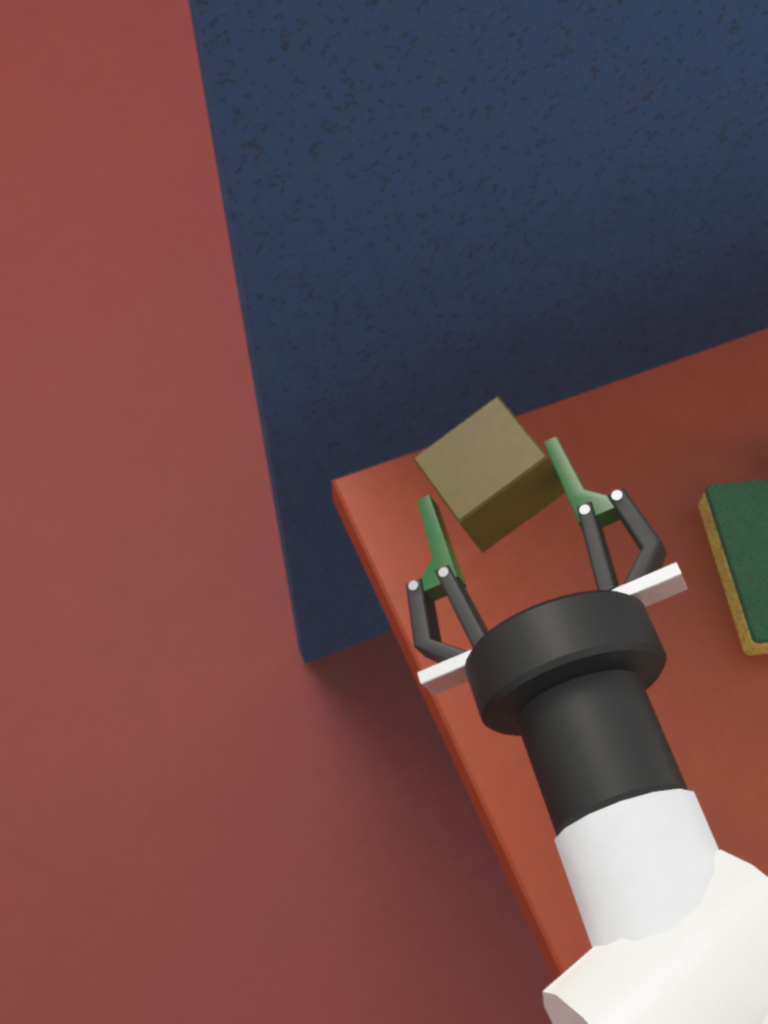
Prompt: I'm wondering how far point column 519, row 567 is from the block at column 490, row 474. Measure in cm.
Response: 22.1 centimeters

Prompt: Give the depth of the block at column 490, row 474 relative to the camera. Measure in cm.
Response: 49.6 centimeters

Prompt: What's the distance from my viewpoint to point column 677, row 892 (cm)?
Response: 38.8 centimeters

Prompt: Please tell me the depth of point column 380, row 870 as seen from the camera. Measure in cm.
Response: 119.9 centimeters

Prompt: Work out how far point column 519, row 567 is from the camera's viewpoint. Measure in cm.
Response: 70.7 centimeters

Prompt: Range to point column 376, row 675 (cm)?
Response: 131.4 centimeters

